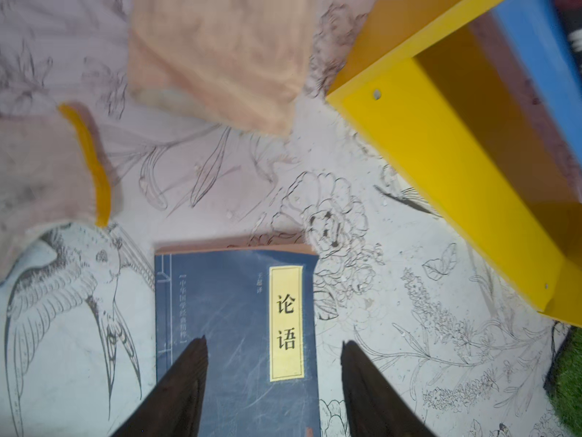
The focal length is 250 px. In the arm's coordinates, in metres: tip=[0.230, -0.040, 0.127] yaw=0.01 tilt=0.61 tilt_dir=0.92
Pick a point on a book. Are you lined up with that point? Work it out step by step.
Book: pixel (234, 296)
Where the gripper would land if it went straight down: (216, 283)
Offset right in the image ≈ 0.015 m
Offset up in the image ≈ -0.011 m
Image right, in the arm's axes = (cos(yaw), sin(yaw)) = (cos(0.01), sin(0.01)) = (1.000, 0.010)
Image up, in the arm's axes = (-sin(yaw), cos(yaw)) = (-0.010, 1.000)
Move = offset right · image right + offset up · image up = 0.015 · (1.000, 0.010) + (-0.011) · (-0.010, 1.000) = (0.015, -0.011) m
Target = tip + move = (0.230, -0.040) + (0.015, -0.011) = (0.245, -0.051) m
Distance to move = √(0.015² + (-0.011)²) = 0.019 m
Lined up (within 0.02 m)? 0.019 < 0.02, so yes
